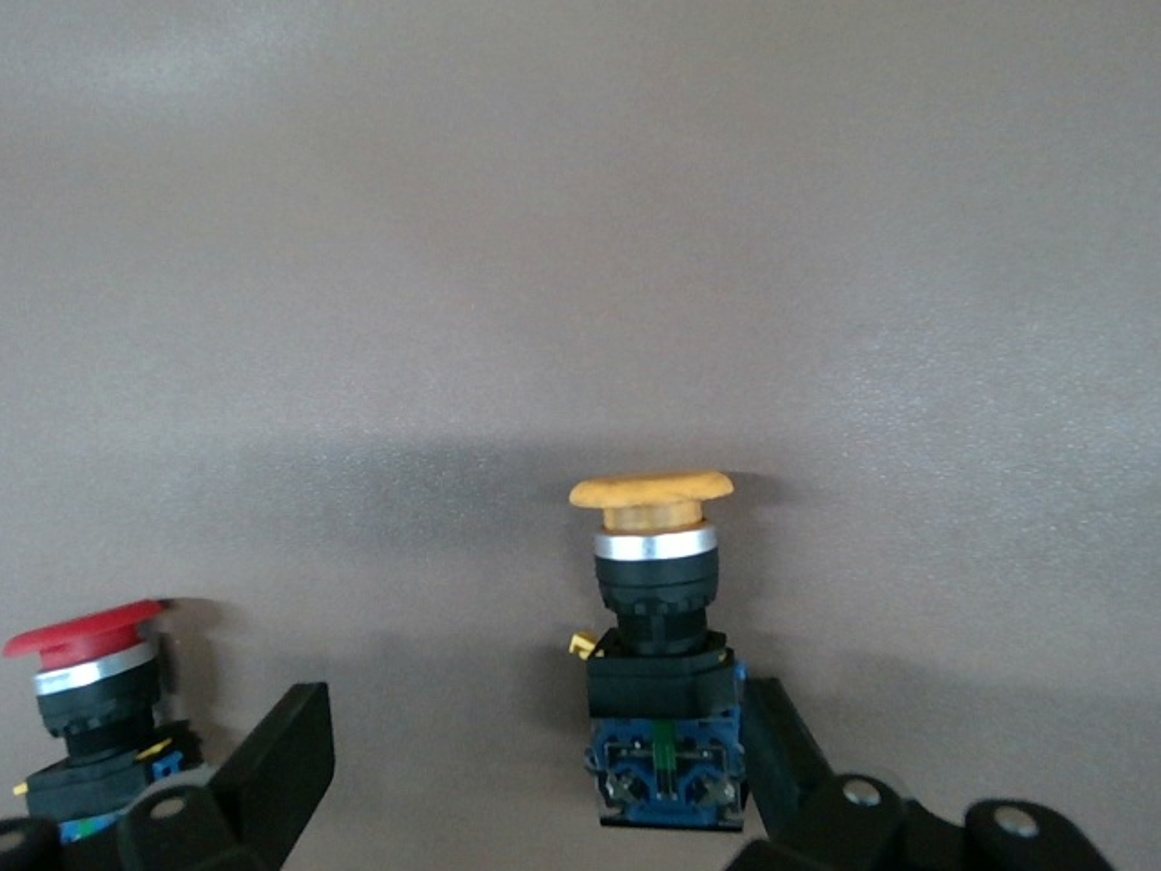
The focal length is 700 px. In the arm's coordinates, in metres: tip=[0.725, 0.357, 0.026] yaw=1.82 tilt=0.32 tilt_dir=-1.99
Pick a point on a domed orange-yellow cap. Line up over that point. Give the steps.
Domed orange-yellow cap: at (650, 499)
Going straight down, the gripper lands at: (569, 666)
Error right in the picture ≈ 0.028 m
Error up in the picture ≈ 0.045 m
Picture right, in the arm's axes = (cos(yaw), sin(yaw)) = (cos(1.82), sin(1.82)) = (-0.247, 0.969)
Picture up, in the arm's axes = (-sin(yaw), cos(yaw)) = (-0.969, -0.247)
Move = error right × picture right + error up × picture up = 0.028 × (-0.247, 0.969) + 0.045 × (-0.969, -0.247) = (-0.051, 0.016) m
Target = tip + move = (0.725, 0.357) + (-0.051, 0.016) = (0.674, 0.373) m
Distance to move = √((-0.051)² + 0.016²) = 0.053 m
Already lined up (within 0.02 m)? 0.053 ≥ 0.02, so no
